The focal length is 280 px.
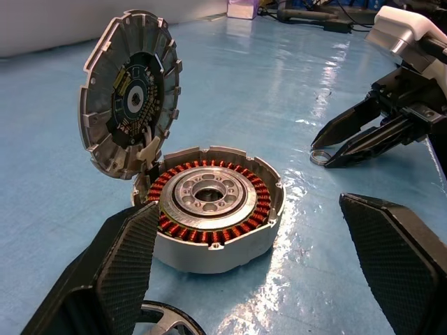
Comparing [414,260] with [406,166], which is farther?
[406,166]

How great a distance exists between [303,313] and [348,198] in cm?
7.8

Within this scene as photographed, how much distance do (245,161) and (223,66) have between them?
319 millimetres

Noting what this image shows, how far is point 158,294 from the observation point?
0.481ft

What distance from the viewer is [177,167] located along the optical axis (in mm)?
194

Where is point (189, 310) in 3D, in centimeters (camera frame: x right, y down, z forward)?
(-1.8, 7.1, 14.1)

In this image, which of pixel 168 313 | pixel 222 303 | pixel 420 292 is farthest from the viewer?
pixel 222 303

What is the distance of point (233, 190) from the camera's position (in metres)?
0.174

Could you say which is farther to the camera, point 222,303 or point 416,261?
point 222,303

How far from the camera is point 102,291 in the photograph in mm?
62

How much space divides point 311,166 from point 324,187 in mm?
29

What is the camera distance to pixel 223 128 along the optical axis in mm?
305

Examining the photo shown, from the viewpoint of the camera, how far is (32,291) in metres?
0.144

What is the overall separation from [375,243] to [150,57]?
14.1 cm

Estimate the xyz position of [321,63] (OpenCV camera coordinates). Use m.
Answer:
(0.189, -0.210, 0.529)

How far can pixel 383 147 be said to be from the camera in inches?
9.17

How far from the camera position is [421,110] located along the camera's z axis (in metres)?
0.216
